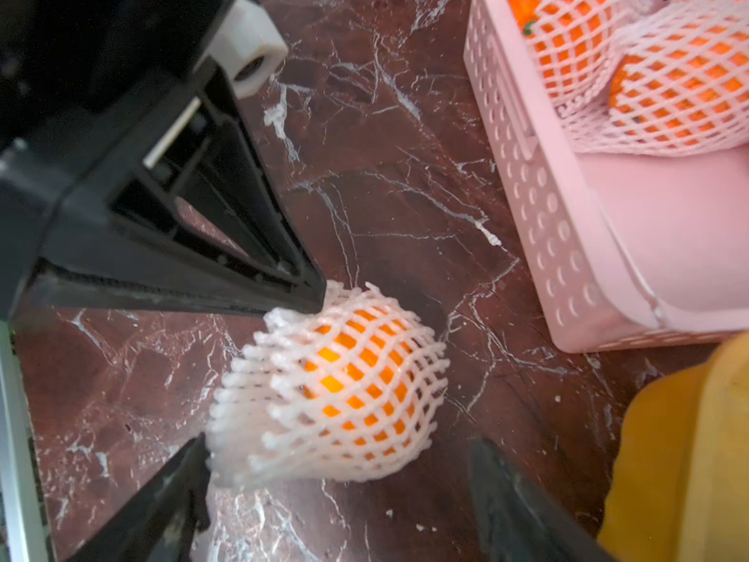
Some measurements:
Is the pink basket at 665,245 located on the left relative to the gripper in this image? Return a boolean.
false
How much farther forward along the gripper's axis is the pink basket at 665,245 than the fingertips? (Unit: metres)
Looks like 0.117 metres.
